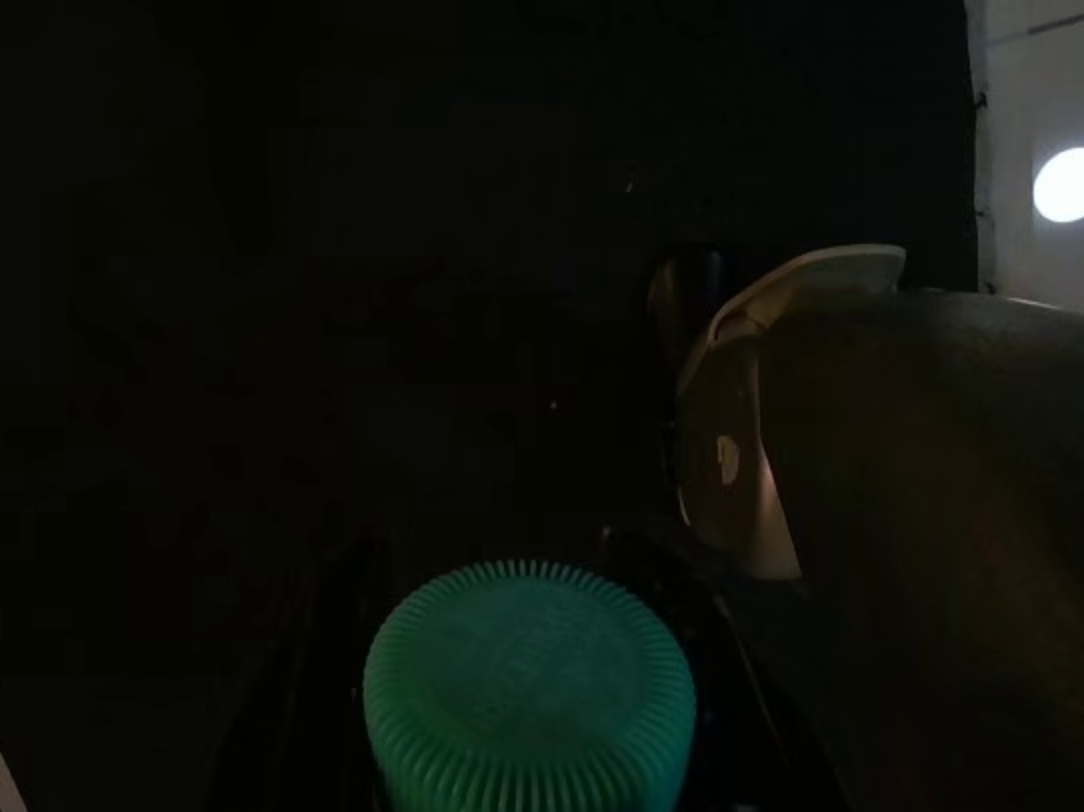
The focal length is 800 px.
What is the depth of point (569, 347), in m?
0.593
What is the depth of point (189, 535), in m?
0.692
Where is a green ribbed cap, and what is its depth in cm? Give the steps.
Pixel: (533, 691)
Edges: (371, 736), (691, 736)
Size in pixels = 691 - 371 = 320 px
Actual size ≈ 2.7 cm
Distance from the camera = focal length * actual size / size in pixels = 800 * 2.7 / 320 = 6.8 cm
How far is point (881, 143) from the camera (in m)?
0.525
